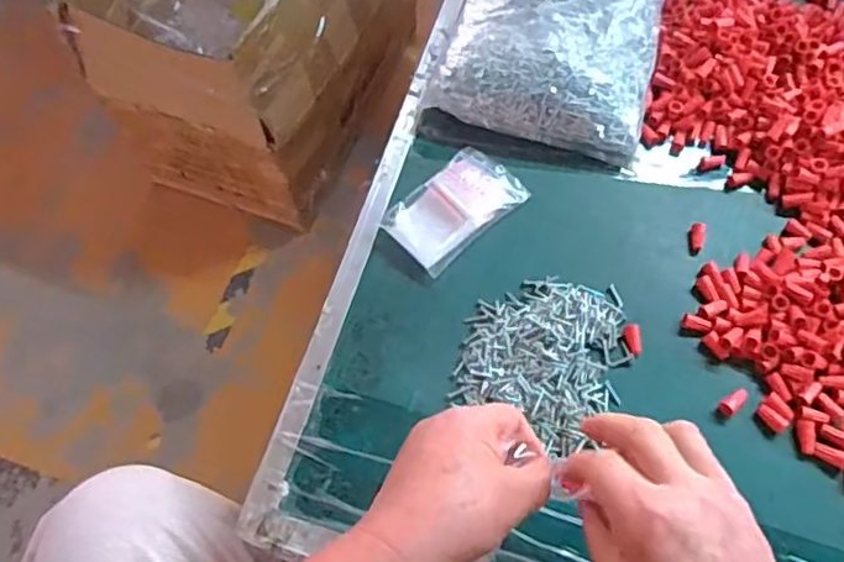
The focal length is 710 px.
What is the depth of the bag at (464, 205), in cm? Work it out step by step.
Endpoints: (404, 250), (503, 166)
Real span ≈ 11.4 cm
Span in pixels = √((503 - 404)² + (250 - 166)²) = 130 px
Distance from the camera = focal length · real span / span in pixels = 710 · 11.4 / 130 = 62.3 cm
